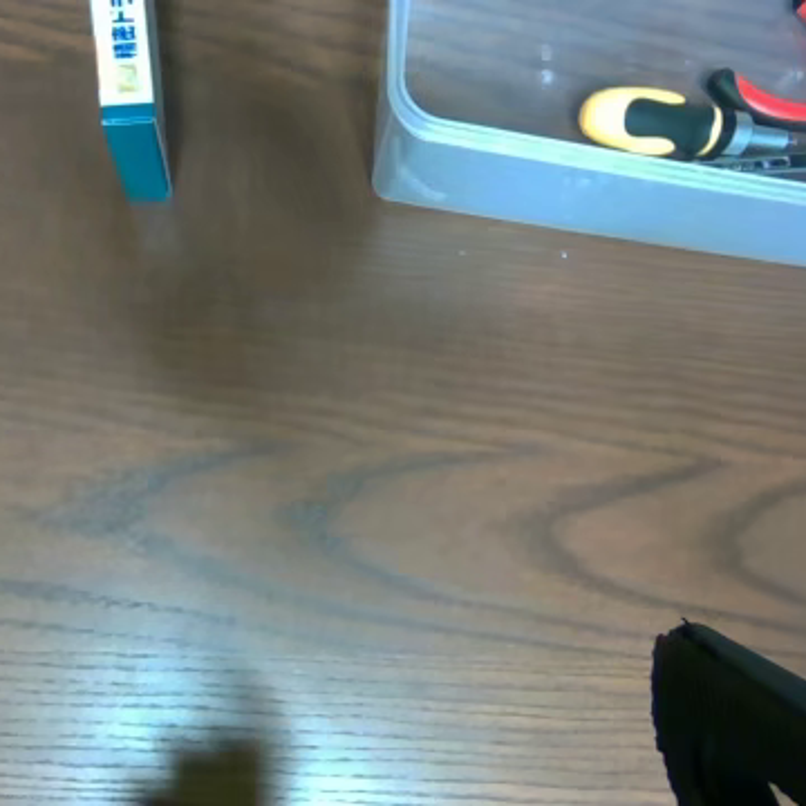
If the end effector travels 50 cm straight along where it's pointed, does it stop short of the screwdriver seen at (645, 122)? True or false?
false

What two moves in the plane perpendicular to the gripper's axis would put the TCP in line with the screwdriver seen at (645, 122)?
right: 16.5 cm, up: 4.1 cm

